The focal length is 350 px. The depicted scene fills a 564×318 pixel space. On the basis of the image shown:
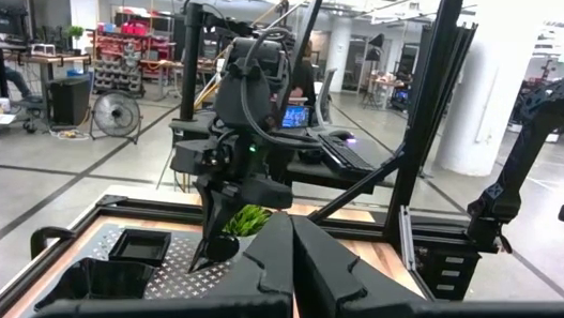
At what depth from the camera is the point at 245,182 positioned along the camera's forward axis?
1.369 feet

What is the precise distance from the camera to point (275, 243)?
0.082 metres

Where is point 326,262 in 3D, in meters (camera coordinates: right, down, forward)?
(0.009, 0.022, 0.074)

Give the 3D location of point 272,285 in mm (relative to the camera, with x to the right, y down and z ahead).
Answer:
(-2, 23, 62)

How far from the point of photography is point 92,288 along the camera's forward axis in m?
0.432

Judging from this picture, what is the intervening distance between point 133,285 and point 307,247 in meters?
0.450

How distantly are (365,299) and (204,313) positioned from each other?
3.3 centimetres

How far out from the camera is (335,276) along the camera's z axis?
6.8cm

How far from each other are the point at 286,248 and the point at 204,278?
1.489 feet

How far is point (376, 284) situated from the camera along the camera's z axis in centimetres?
6.5

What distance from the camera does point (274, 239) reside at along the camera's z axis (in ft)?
0.278

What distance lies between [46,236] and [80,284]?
6.82 inches

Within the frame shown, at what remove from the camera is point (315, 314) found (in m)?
0.075

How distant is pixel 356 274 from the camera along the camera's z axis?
0.068 m

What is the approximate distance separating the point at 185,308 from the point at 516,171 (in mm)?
816

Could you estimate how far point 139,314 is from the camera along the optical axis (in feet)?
0.113

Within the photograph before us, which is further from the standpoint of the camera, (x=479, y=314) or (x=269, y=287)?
(x=269, y=287)

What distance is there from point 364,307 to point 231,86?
1.073 ft

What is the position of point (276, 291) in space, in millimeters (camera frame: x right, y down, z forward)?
(-1, 23, 60)
